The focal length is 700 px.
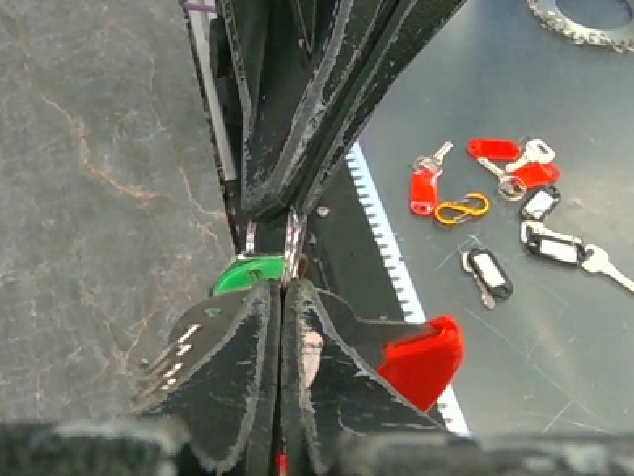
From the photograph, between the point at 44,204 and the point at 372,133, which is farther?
the point at 372,133

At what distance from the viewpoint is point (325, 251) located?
0.575 meters

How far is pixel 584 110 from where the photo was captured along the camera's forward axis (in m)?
0.692

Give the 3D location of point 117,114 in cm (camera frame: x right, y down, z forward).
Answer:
(-19.3, -11.9, 66.3)

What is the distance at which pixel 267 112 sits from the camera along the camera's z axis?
166 mm

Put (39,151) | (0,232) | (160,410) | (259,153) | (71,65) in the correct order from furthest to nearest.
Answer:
(71,65), (39,151), (0,232), (259,153), (160,410)

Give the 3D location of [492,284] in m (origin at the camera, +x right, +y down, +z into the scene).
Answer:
(0.137, 0.036, 0.558)

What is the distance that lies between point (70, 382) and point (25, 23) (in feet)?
1.432

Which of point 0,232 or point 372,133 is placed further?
point 372,133

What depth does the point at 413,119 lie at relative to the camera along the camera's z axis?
26.55 inches

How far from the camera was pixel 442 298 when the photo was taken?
1.820ft

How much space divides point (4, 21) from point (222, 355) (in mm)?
757

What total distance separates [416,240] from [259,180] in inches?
17.24

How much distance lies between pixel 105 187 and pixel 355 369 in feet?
1.797

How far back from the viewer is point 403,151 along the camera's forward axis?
64.8 cm

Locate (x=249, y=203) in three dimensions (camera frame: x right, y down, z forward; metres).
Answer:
(-0.016, -0.008, 0.160)

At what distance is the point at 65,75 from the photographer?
2.267ft

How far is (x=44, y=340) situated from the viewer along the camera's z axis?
0.517m

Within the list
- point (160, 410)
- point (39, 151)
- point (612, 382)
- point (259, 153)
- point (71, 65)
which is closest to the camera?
point (160, 410)

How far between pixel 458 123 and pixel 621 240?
0.181 metres

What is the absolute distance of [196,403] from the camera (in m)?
0.086

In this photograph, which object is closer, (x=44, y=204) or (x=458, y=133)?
(x=44, y=204)

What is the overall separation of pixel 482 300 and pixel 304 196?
42.2 centimetres
